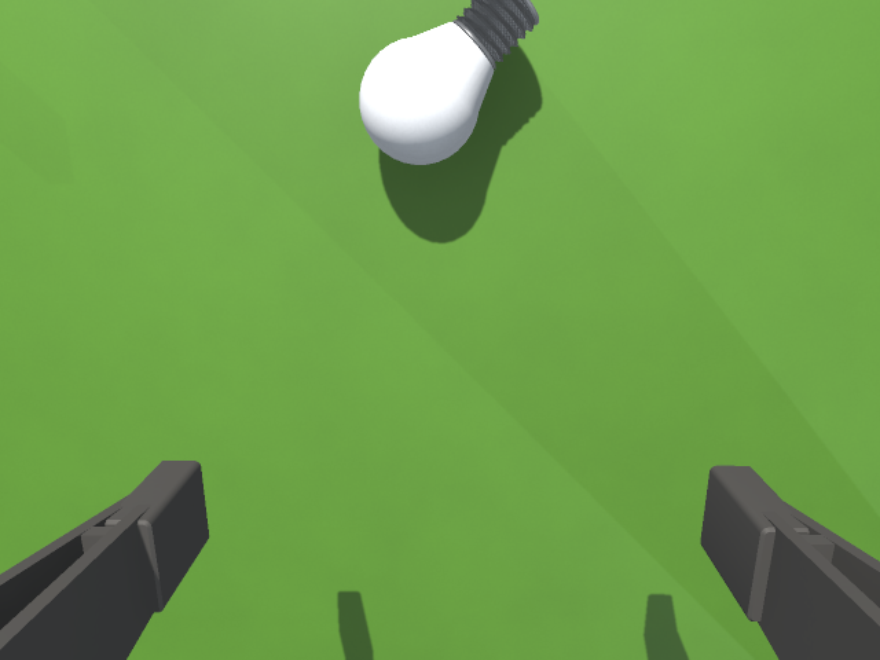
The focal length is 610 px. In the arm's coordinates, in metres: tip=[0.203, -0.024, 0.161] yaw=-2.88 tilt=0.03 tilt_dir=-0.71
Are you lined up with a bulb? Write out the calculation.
Bulb: pixel (439, 80)
Where the gripper would land: (457, 369)
Offset right in the picture ≈ -0.005 m
Offset up in the picture ≈ 0.086 m
Picture right, in the arm's axes = (cos(yaw), sin(yaw)) = (cos(-2.88), sin(-2.88)) = (-0.966, -0.259)
Picture up, in the arm's axes = (-sin(yaw), cos(yaw)) = (0.259, -0.966)
Move = offset right * picture right + offset up * picture up = -0.005 * (-0.966, -0.259) + 0.086 * (0.259, -0.966) = (0.027, -0.082) m
Target = tip + move = (0.203, -0.024) + (0.027, -0.082) = (0.230, -0.106) m
Distance to move = sqrt(0.027^2 + (-0.082)^2) = 0.086 m
Lined up (within 0.02 m)? 0.086 >= 0.02, so no
